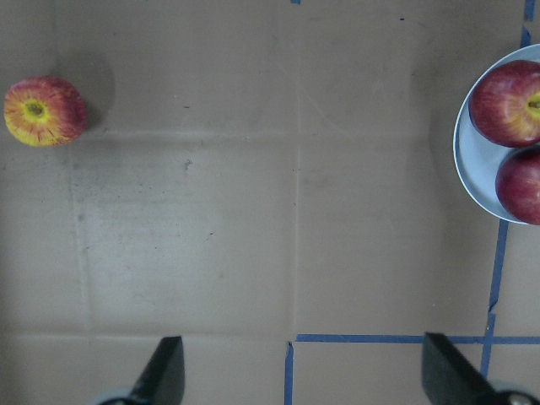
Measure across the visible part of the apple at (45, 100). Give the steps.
Physical size ≈ 6.4 cm
Edge pixels: (45, 76), (45, 145)
Size in the image = 145 − 76 = 69 px
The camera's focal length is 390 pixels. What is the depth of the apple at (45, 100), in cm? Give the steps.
Depth = focal length × physical size / size in the image = 390 × 6.4 / 69 = 36.2 cm
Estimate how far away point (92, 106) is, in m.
0.42
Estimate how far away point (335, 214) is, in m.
0.44
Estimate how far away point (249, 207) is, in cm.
43.6
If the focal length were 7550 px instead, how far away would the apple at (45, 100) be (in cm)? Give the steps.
Depth = focal length × physical size / size in the image = 7550 × 6.4 / 69 = 700.3 cm
